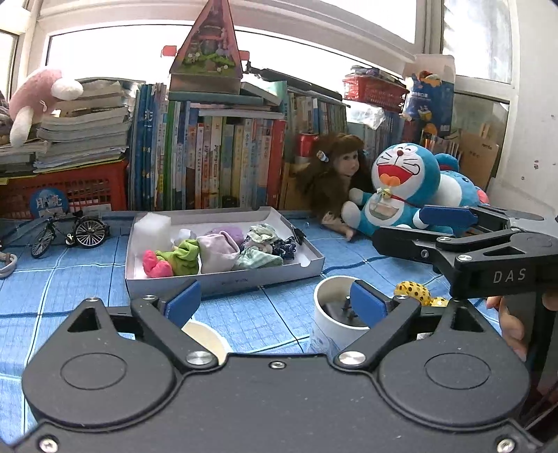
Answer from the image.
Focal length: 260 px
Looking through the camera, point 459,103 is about 80.8 cm away.
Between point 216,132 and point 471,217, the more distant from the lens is point 216,132.
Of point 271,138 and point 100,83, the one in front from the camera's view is point 100,83.
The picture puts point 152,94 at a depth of 43.0 cm.
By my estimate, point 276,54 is 69.4 cm from the camera.
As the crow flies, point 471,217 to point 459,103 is 98.5 cm.
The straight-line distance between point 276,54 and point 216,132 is 36.8 cm.
